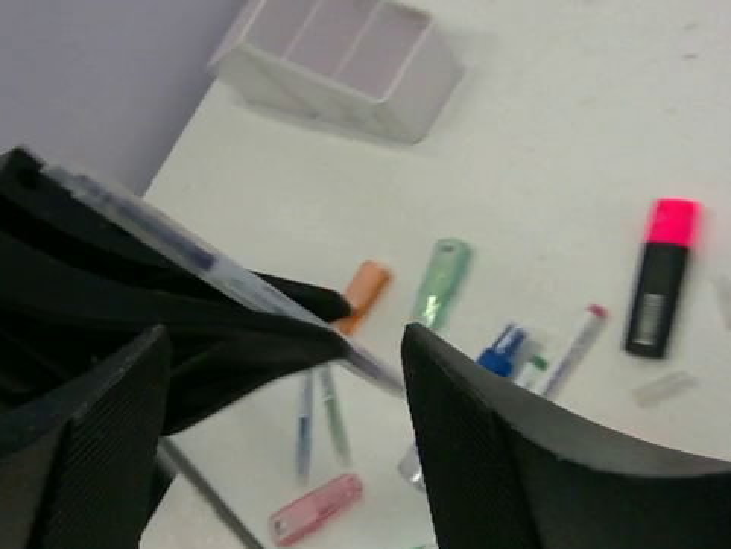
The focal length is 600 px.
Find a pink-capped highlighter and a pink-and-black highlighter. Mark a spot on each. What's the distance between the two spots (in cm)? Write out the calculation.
Pink-capped highlighter: pixel (304, 516), depth: about 46.1 cm
Pink-and-black highlighter: pixel (672, 227), depth: about 37.8 cm
Gap in the image plane: about 32.1 cm
Depth gap = 46.1 - 37.8 = 8.3 cm
Total distance = sqrt(gap in the image plane^2 + depth gap^2) = sqrt(32.1^2 + 8.3^2) = 33.2 cm
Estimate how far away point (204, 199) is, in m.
0.731
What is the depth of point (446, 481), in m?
0.110
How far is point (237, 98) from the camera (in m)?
0.776
